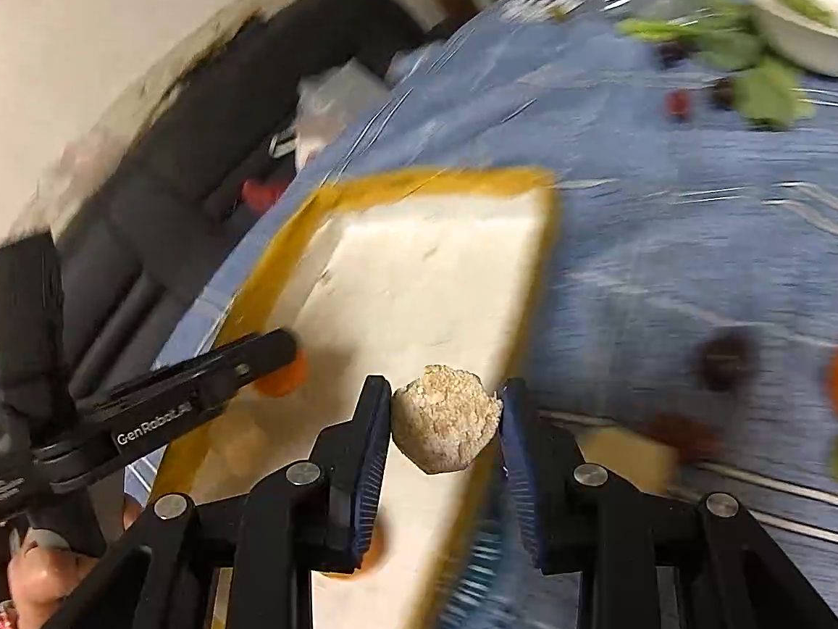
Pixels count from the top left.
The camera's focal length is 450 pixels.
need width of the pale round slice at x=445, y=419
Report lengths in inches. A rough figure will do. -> 1
